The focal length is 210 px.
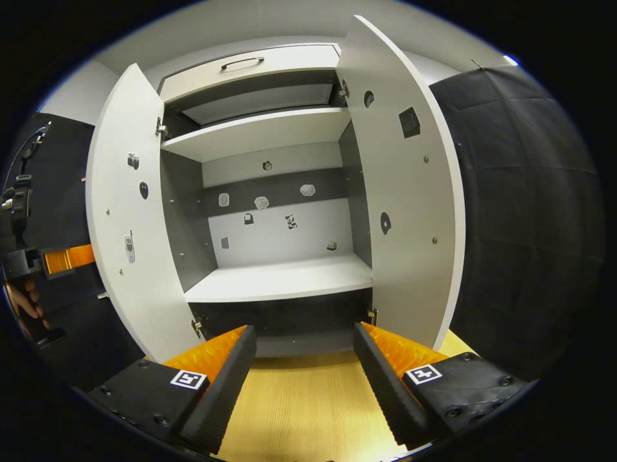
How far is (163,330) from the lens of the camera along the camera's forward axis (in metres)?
0.23

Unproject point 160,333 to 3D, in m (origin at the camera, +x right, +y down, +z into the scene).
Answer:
(-0.225, 0.179, 0.218)

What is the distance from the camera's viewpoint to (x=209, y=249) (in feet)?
1.54

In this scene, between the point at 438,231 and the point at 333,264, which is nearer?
the point at 438,231

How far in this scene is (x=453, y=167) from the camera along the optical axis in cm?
11.3

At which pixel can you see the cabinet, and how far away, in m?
(273, 282), 0.367 m

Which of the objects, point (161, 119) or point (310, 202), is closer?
point (161, 119)

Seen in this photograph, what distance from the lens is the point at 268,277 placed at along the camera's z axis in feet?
1.30

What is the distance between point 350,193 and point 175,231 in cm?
38.1

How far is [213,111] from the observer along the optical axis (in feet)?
1.31

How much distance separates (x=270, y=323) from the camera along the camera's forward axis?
1.388ft

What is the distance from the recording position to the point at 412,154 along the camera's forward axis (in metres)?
0.16

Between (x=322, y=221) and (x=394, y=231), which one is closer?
(x=394, y=231)

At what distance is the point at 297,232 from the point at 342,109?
1.058 feet

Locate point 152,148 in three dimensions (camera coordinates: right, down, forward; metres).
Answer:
(-0.276, -0.171, 0.260)

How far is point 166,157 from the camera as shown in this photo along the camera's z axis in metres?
0.32

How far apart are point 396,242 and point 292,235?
0.30 meters

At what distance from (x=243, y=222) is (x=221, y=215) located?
6.0cm
